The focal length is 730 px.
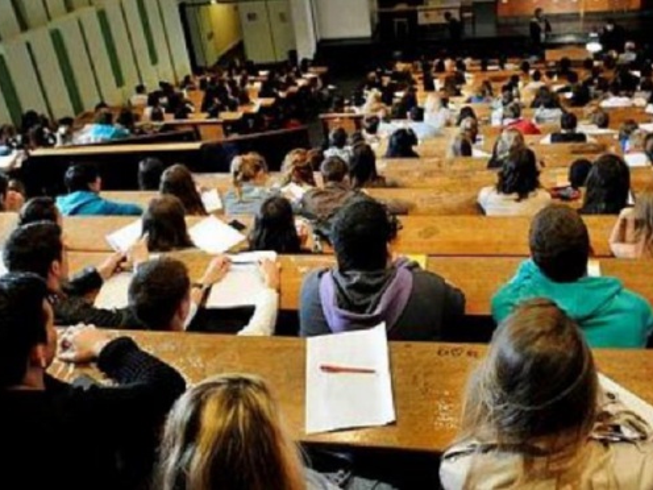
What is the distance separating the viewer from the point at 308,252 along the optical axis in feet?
10.6

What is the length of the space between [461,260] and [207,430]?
5.32 ft

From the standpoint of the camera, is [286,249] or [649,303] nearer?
[649,303]

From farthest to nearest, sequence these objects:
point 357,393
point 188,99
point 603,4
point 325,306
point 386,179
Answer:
point 603,4
point 188,99
point 386,179
point 325,306
point 357,393

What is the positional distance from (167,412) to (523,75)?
12.3 metres

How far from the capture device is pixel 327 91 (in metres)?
13.9

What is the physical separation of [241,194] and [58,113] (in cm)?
800

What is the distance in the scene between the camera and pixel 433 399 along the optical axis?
1.77 meters

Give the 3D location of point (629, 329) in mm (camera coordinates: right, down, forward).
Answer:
(874, 245, 2124)

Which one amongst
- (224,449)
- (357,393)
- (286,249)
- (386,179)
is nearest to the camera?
(224,449)

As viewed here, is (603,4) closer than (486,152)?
No

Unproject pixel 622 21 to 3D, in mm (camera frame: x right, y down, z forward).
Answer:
(6543, -4943, 16319)

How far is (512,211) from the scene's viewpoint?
382 cm

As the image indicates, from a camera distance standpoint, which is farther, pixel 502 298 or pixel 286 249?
pixel 286 249

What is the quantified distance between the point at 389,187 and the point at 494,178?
695 mm

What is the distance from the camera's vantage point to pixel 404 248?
3135 mm

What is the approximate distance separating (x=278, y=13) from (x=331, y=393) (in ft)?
58.0

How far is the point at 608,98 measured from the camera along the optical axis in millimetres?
9895

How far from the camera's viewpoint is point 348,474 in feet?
5.75

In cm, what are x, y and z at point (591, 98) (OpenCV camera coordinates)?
(371, -205, 1029)

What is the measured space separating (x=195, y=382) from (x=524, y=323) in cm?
97

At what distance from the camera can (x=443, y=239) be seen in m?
3.11

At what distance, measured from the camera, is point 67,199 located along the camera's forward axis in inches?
161
